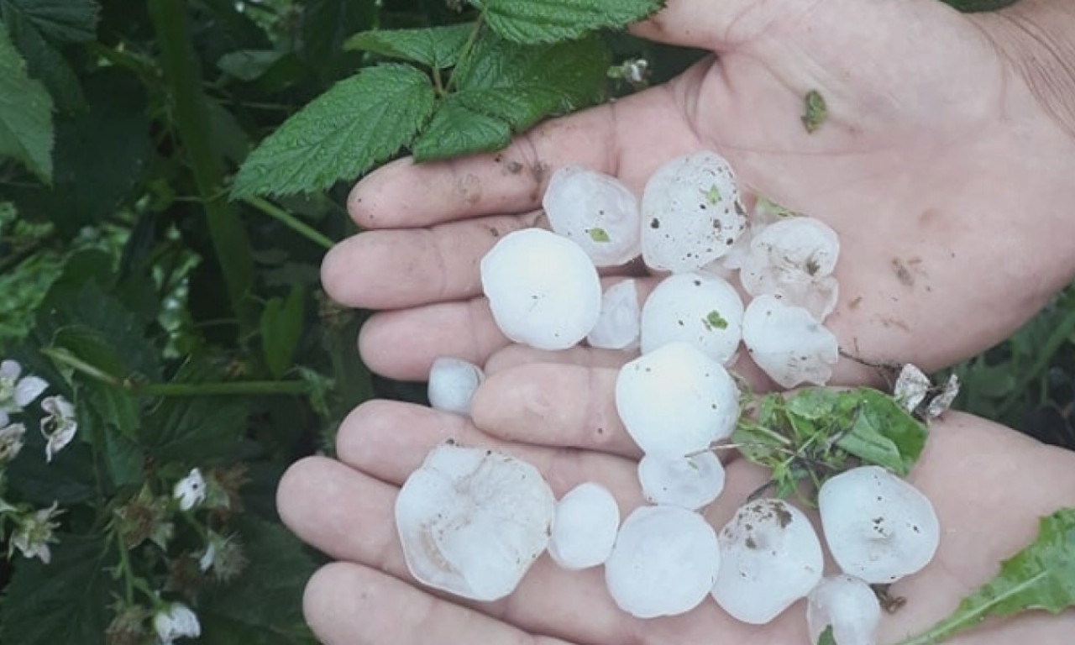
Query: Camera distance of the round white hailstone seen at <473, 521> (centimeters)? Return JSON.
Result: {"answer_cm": 41.9}
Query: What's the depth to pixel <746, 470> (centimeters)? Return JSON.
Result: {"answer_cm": 44.5}
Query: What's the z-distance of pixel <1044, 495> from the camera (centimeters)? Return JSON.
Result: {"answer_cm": 43.8}
